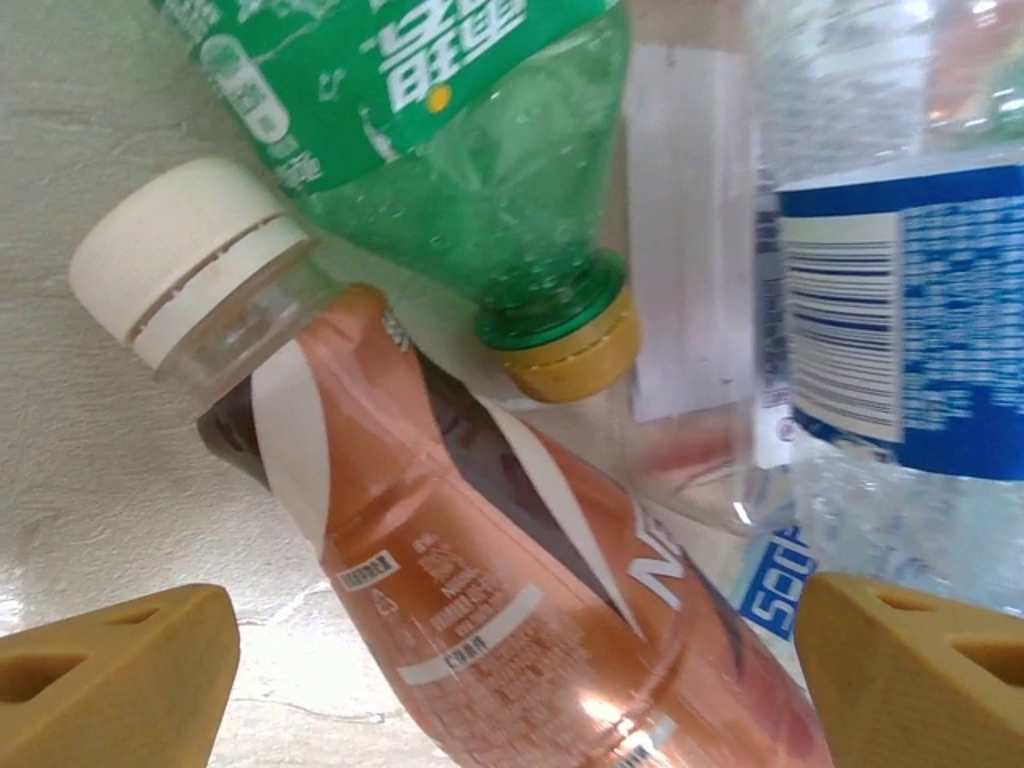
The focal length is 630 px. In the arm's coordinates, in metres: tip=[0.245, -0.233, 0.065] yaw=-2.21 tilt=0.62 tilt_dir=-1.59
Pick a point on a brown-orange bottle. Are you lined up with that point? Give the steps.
Brown-orange bottle: at (528, 594)
Where the gripper would land if lowered straight down: (510, 607)
Error right in the image ~ 0.002 m
Error up in the image ~ 0.003 m
Image right, in the arm's axes = (cos(yaw), sin(yaw)) = (cos(-2.21), sin(-2.21)) = (-0.597, -0.803)
Image up, in the arm's axes = (-sin(yaw), cos(yaw)) = (0.803, -0.597)
Move = error right * image right + error up * image up = 0.002 * (-0.597, -0.803) + 0.003 * (0.803, -0.597) = (0.001, -0.003) m
Target = tip + move = (0.245, -0.233) + (0.001, -0.003) = (0.246, -0.236) m
Distance to move = sqrt(0.001**2 + (-0.003)**2) = 0.003 m
Lined up (within 0.02 m)? 0.003 < 0.02, so yes
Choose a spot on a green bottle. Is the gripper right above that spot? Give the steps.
Green bottle: at (466, 144)
Where the gripper would land if lowered straight down: (510, 607)
Error right in the image ~ -0.006 m
Error up in the image ~ 0.067 m
Image right, in the arm's axes = (cos(yaw), sin(yaw)) = (cos(-2.21), sin(-2.21)) = (-0.597, -0.803)
Image up, in the arm's axes = (-sin(yaw), cos(yaw)) = (0.803, -0.597)
Move = error right * image right + error up * image up = -0.006 * (-0.597, -0.803) + 0.067 * (0.803, -0.597) = (0.057, -0.035) m
Target = tip + move = (0.245, -0.233) + (0.057, -0.035) = (0.302, -0.268) m
Distance to move = sqrt(0.057**2 + (-0.035)**2) = 0.067 m
Lined up (within 0.02 m)? 0.067 >= 0.02, so no
